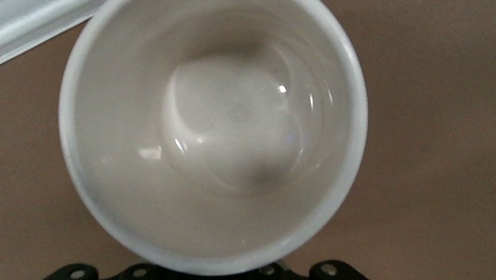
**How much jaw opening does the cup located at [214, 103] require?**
approximately 94 mm

